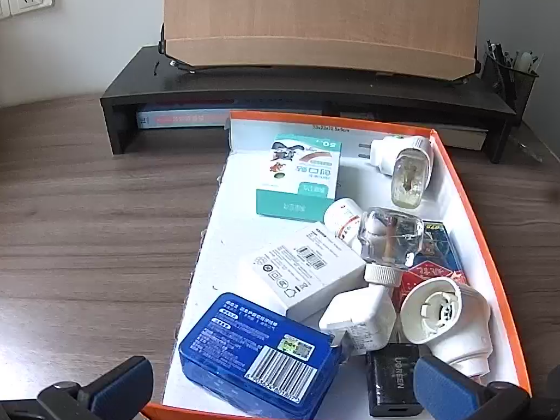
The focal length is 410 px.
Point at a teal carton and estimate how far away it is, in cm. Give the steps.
Location: (300, 178)
Edge pixels: (263, 173), (336, 182)
Size in the image = sqrt((336 - 263)^2 + (182 - 173)^2) = 74 px
Real size ≈ 6.6 cm
Distance = focal length * real size / size in the image = 410 * 6.6 / 74 = 36.6 cm
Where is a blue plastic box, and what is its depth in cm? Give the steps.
Location: (260, 360)
Edge pixels: (190, 331), (325, 391)
Size in the image = sqrt((325 - 190)^2 + (391 - 331)^2) = 148 px
Real size ≈ 8.9 cm
Distance = focal length * real size / size in the image = 410 * 8.9 / 148 = 24.7 cm
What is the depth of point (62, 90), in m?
0.572
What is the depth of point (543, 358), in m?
0.275
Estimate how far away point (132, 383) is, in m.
0.120
